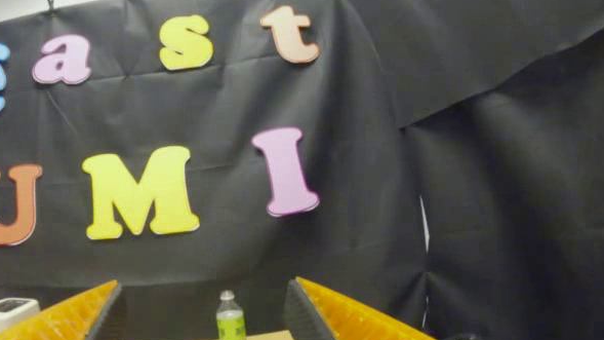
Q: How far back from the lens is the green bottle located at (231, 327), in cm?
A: About 64.8 centimetres from the camera.
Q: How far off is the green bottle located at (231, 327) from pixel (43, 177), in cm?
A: I get 79.4 centimetres.
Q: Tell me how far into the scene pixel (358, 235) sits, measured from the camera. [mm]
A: Looks like 1068 millimetres.
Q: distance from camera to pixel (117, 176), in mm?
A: Around 928 millimetres.
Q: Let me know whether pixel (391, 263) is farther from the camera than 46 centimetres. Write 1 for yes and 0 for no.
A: 1
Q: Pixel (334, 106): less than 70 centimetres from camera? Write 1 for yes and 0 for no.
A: 0
